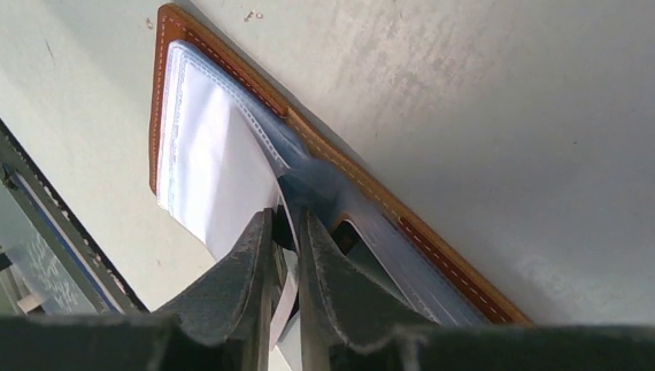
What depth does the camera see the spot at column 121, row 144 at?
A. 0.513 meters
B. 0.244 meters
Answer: B
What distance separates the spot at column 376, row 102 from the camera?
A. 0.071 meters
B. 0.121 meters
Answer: B
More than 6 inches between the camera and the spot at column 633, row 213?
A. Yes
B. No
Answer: B
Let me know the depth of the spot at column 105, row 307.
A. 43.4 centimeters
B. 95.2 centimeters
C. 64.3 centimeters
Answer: A
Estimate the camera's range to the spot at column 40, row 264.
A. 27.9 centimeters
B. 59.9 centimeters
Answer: B
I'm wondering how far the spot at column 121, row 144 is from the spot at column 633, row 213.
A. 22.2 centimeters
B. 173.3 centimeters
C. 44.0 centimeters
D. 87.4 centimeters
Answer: A
